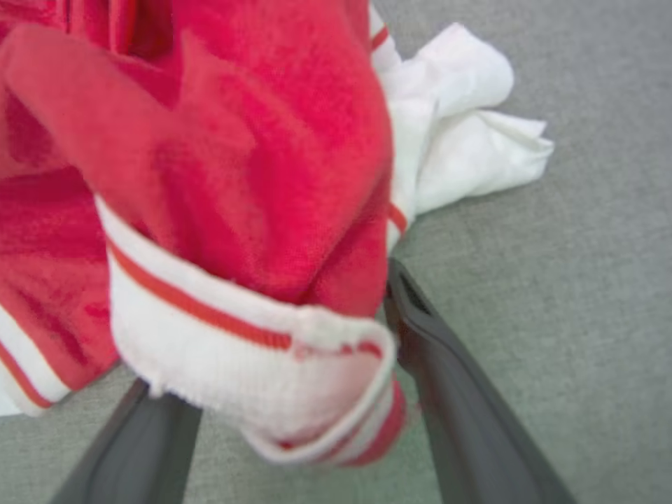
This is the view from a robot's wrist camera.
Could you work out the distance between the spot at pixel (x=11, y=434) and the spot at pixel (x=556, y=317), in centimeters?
The estimated distance from the spot at pixel (x=556, y=317) to the spot at pixel (x=11, y=434) is 19.8 centimeters.

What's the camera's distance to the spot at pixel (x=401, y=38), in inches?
From the viewpoint of this photo, the spot at pixel (x=401, y=38) is 5.6 inches away.

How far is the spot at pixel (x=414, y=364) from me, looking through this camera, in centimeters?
The distance between the lens and the spot at pixel (x=414, y=364) is 8.3 centimeters.

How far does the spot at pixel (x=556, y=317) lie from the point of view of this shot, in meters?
Along the camera's viewing axis, the spot at pixel (x=556, y=317) is 0.116 meters out.

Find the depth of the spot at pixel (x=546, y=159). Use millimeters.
The spot at pixel (x=546, y=159) appears at a camera distance of 123 millimeters.

